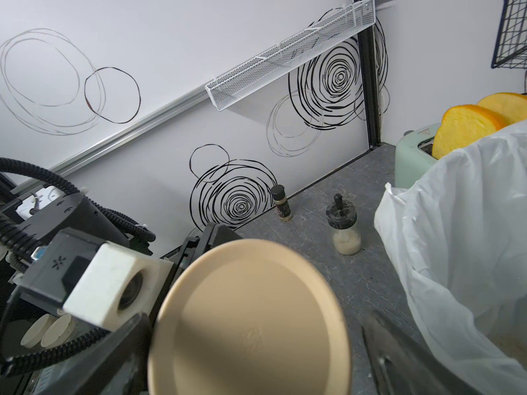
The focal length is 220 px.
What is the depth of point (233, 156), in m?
0.698
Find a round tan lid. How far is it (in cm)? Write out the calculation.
Position in the image: (250, 328)
Edge pixels: (157, 317), (343, 317)
Apparent size = 343 - 157 = 186 px
Physical size: about 7.5 cm
Distance from the camera = focal length * physical size / apparent size = 220 * 7.5 / 186 = 8.9 cm
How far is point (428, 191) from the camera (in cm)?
21.8
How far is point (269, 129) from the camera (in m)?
0.697
